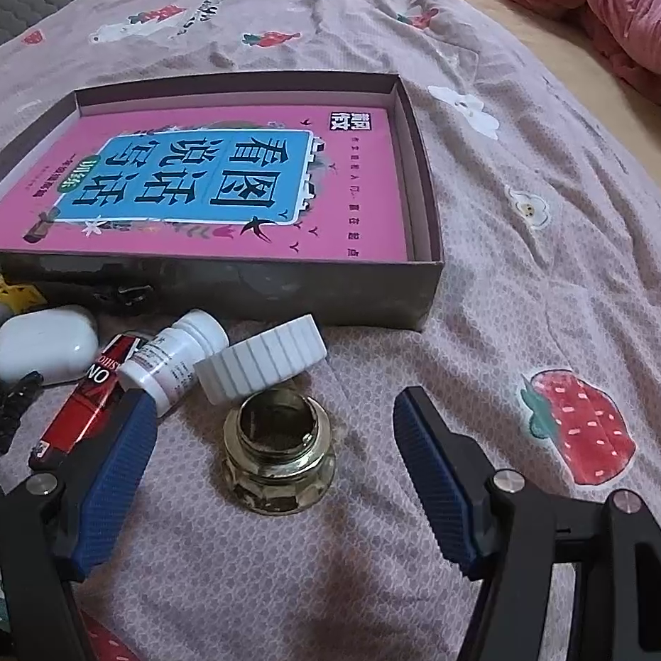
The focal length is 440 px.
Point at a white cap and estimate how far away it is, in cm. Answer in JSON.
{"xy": [280, 353], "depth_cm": 14.7}
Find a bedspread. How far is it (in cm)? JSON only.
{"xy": [580, 292], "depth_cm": 19.9}
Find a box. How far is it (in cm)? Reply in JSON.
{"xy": [256, 197], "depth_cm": 25.5}
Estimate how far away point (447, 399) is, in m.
0.167
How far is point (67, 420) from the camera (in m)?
0.162
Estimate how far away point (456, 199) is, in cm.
24.5
